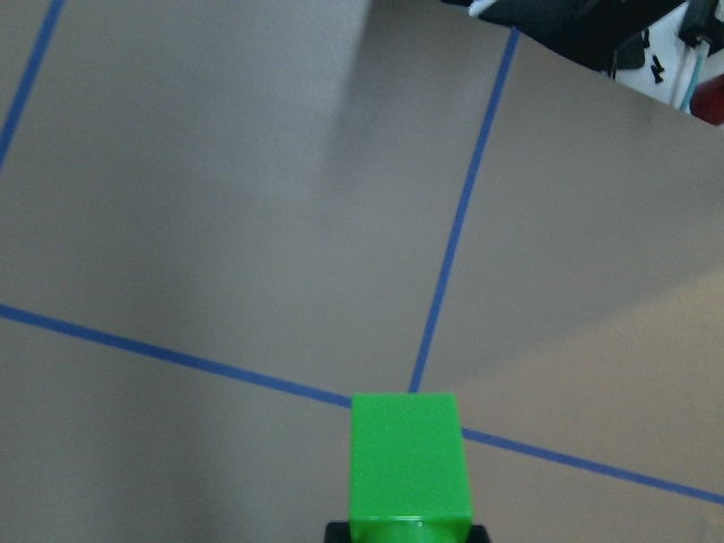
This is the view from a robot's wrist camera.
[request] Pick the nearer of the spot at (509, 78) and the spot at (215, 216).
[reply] the spot at (215, 216)
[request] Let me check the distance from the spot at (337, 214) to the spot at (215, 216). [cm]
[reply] 11.0 centimeters
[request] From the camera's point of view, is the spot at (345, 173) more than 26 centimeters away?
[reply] yep
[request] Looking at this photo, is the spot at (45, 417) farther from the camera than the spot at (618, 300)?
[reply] nope
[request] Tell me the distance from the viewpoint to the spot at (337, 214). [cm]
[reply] 48.9 centimeters
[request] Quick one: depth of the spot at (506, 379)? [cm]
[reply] 52.2 centimeters
